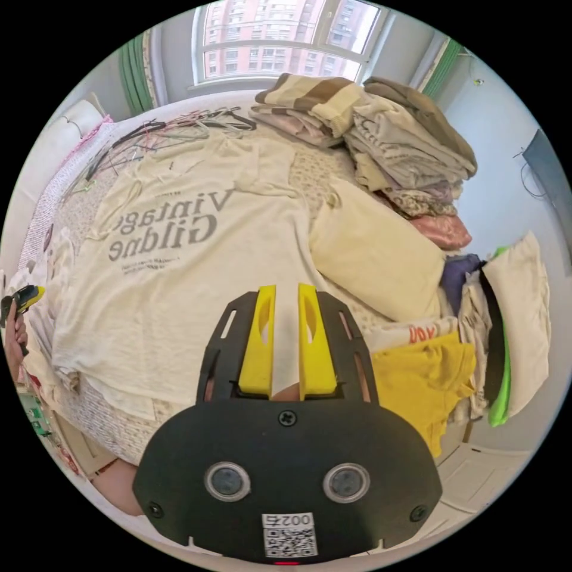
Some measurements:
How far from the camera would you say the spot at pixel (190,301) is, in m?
It's about 0.261 m away.
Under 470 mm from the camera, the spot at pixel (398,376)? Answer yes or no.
Yes
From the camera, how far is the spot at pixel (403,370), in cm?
Its depth is about 19.4 cm.
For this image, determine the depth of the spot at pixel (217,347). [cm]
Roughly 7.2 cm from the viewpoint.
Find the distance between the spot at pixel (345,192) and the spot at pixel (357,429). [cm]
Estimated: 32.9 cm.
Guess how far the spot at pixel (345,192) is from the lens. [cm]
I'd say 26.6 cm.
